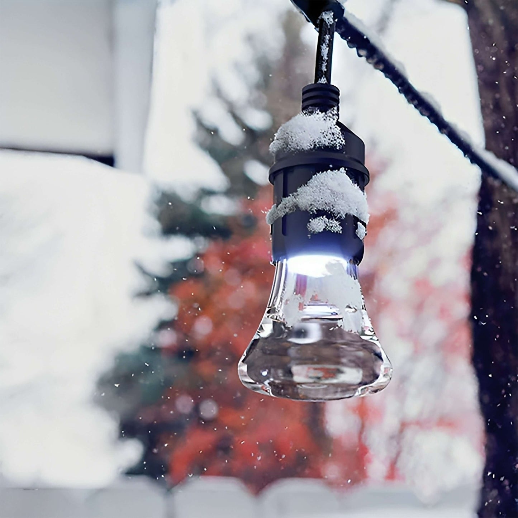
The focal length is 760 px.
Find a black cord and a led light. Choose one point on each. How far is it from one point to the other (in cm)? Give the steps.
Black cord: at (324, 47), depth ≈ 35.6 cm
Led light: at (315, 257), depth ≈ 34.4 cm
Difference across the image ≈ 9.8 cm
Depth difference = 35.6 - 34.4 = 1.2 cm
Straight-line distance = √(difference across the image² + depth difference²) = √(9.8² + 1.2²) = 9.9 cm
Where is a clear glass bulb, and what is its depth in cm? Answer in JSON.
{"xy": [315, 336], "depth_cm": 33.0}
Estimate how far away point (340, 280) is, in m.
0.345
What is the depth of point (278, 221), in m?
0.344
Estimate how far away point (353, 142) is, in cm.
34.1
